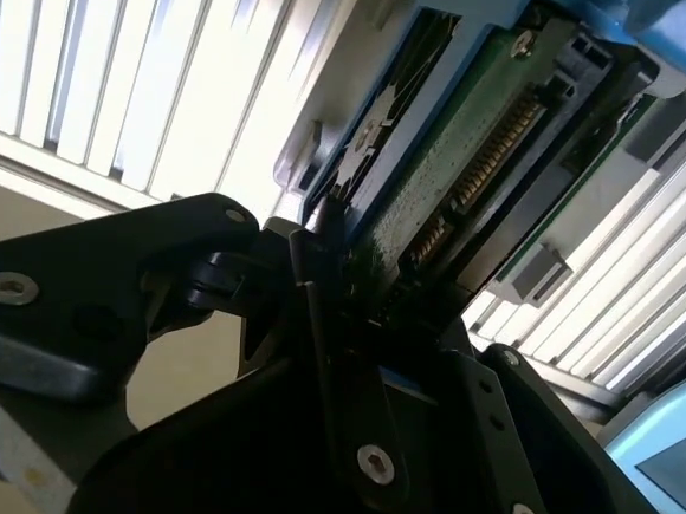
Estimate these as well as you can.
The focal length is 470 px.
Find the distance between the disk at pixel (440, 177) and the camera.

The camera is 100 millimeters from the disk at pixel (440, 177).

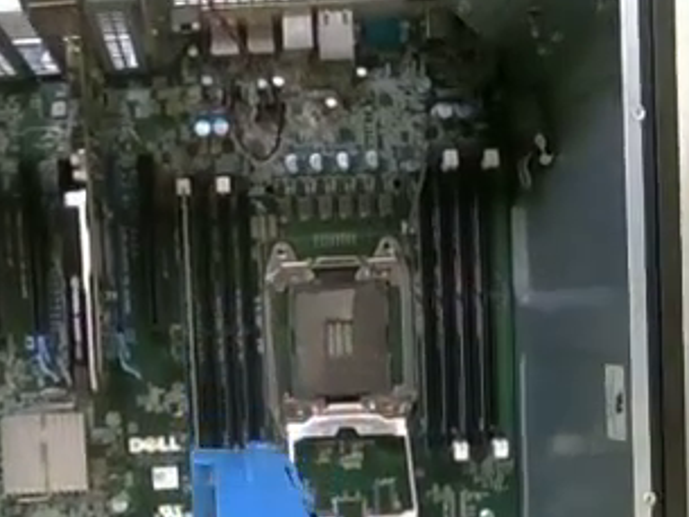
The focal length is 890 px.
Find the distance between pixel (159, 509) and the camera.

The camera is 449 millimeters from pixel (159, 509).

